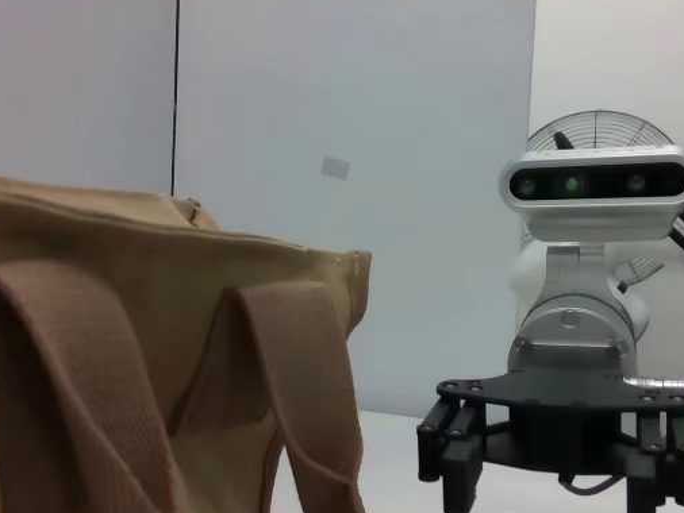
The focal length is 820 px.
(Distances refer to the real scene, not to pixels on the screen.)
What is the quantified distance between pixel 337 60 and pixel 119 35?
0.743ft

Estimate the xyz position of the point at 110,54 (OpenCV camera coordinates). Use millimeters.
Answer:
(-231, -202, 817)

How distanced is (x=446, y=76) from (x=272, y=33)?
202mm

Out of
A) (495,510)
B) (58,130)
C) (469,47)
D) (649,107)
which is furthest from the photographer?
(649,107)

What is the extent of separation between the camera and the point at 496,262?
845mm

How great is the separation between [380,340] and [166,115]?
0.350 m

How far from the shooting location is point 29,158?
711 mm

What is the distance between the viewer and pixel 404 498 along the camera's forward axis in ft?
2.118

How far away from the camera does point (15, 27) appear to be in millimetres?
686

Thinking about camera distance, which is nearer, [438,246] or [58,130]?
[58,130]

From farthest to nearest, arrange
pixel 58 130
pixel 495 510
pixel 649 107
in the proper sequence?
pixel 649 107
pixel 58 130
pixel 495 510

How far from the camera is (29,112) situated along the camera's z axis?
2.321 feet

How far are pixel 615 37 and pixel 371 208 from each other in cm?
149.1

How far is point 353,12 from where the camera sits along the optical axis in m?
0.875

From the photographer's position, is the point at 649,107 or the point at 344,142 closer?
the point at 344,142

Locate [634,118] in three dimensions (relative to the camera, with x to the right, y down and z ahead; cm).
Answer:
(75.9, -36.1, 217.2)

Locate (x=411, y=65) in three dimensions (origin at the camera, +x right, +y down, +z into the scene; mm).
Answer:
(72, -200, 860)

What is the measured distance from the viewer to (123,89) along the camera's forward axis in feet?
2.773

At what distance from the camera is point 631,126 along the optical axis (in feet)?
7.176

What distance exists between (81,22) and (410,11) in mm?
328

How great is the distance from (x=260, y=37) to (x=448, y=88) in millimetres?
221

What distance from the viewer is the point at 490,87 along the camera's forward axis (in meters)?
0.837
